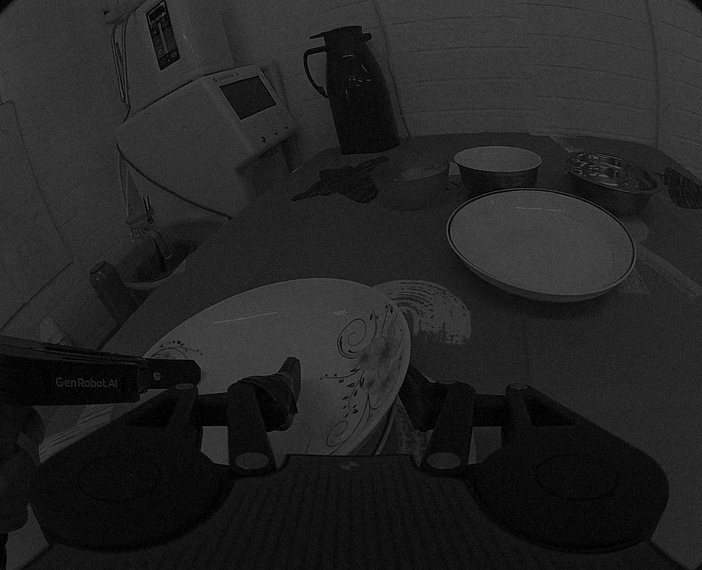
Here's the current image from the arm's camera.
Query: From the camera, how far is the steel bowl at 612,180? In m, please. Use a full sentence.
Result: The scene depth at the steel bowl at 612,180 is 0.314 metres.
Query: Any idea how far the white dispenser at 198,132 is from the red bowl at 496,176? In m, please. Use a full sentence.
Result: The red bowl at 496,176 lies at a distance from the white dispenser at 198,132 of about 0.630 metres.
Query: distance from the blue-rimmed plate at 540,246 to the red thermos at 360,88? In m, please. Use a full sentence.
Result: The distance of the blue-rimmed plate at 540,246 from the red thermos at 360,88 is about 0.527 metres.
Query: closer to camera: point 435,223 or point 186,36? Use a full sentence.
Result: Between point 435,223 and point 186,36, the one that comes first in depth is point 435,223.
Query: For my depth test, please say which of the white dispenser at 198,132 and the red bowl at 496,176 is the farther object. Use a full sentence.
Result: Between the white dispenser at 198,132 and the red bowl at 496,176, the more distant from the lens is the white dispenser.
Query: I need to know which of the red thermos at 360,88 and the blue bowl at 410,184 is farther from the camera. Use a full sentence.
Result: Of the red thermos at 360,88 and the blue bowl at 410,184, the one sitting further away is the red thermos.
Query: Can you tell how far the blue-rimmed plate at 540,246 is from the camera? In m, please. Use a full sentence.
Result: The distance from the camera to the blue-rimmed plate at 540,246 is 0.272 metres.
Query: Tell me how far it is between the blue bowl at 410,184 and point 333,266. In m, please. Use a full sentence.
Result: The distance from the blue bowl at 410,184 to point 333,266 is 0.133 metres.
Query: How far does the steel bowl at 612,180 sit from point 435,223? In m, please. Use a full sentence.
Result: distance from point 435,223 to the steel bowl at 612,180 is roughly 0.265 metres
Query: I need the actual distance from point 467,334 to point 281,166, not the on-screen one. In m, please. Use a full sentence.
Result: The straight-line distance between point 467,334 and point 281,166 is 0.770 metres.
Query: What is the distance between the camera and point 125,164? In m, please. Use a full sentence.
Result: The distance from the camera to point 125,164 is 0.793 metres.
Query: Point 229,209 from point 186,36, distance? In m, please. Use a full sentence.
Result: Measured in 3D, the distance from point 229,209 to point 186,36 is 0.450 metres.
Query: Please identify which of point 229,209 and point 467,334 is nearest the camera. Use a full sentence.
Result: Checking point 229,209 against point 467,334, the one with less depth is point 467,334.
